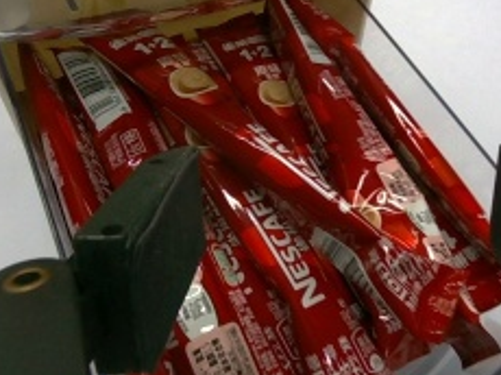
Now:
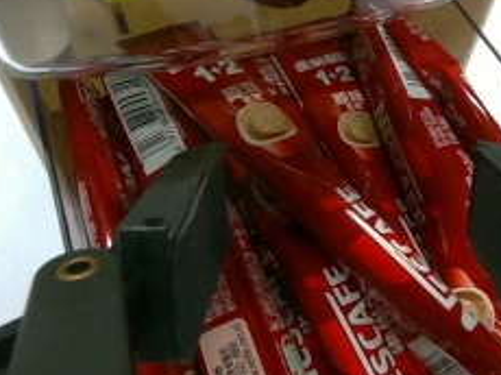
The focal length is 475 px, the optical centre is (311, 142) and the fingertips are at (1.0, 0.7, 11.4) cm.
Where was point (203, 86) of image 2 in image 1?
[141, 57]
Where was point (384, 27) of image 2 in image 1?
[286, 0]
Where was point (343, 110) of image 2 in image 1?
[262, 78]
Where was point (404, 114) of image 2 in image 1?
[307, 75]
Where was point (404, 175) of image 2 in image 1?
[311, 124]
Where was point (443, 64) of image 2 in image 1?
[341, 37]
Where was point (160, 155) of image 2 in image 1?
[108, 116]
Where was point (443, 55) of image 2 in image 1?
[341, 31]
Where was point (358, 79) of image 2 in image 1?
[275, 55]
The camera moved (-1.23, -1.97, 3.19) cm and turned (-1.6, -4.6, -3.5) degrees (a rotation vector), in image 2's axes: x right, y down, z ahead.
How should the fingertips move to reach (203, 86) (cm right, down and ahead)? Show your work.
Same point in image 1: (141, 57)
Lens distortion: small
With the camera's turn undone = (141, 57) rotated by (1.6, 4.6, 3.5) degrees = (188, 37)
Parallax in y = 37 - 86 = -49 px
Pixels from centre = 37 - 142 = -105 px
Depth = (focal length · move down - pixels from centre · move ahead) / parallax = (475 · (-1.97) - (-105) · 3.19) / (-49) = (-935.75 - (-334.95)) / (-49) = -600.8 / (-49) = 12.3 cm
Right of the camera = (x - centre x) · depth / focal length = (203 - 311) · 12.3 / 475 = -2.8 cm
Down from the camera = (y - centre y) · depth / focal length = (86 - 142) · 12.3 / 475 = -1.5 cm
From the fingertips = (right, down, depth) - fingertips = (-2.8, -1.5, 12.3) - (1.0, 0.7, 11.4) = (-3.8, -2.2, 0.9) cm
Between the fingers? no
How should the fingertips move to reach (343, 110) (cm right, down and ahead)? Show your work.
Same point in image 1: (262, 78)
Lens distortion: small
With the camera's turn undone = (262, 78) rotated by (1.6, 4.6, 3.5) degrees = (305, 63)
Parallax in y = 63 - 110 = -47 px
Pixels from centre = 63 - 142 = -79 px
Depth = (focal length · move down - pixels from centre · move ahead) / parallax = (475 · (-1.97) - (-79) · 3.19) / (-47) = (-935.75 - (-252.01)) / (-47) = -683.74 / (-47) = 14.5 cm
Right of the camera = (x - centre x) · depth / focal length = (343 - 311) · 14.5 / 475 = 1.0 cm
Down from the camera = (y - centre y) · depth / focal length = (110 - 142) · 14.5 / 475 = -1.0 cm
From the fingertips = (right, down, depth) - fingertips = (1.0, -1.0, 14.5) - (1.0, 0.7, 11.4) = (0.0, -1.7, 3.1) cm
Between the fingers? no
